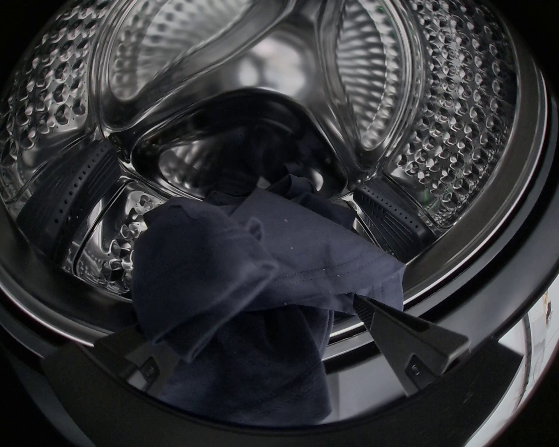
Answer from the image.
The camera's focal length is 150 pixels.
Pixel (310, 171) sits 26 cm from the camera.
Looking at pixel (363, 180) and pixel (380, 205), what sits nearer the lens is pixel (380, 205).
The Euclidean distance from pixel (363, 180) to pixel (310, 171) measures 11 cm.
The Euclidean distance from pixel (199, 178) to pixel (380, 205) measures 30 cm.
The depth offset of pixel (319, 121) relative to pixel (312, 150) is -5 cm.
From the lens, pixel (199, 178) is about 23 cm away.
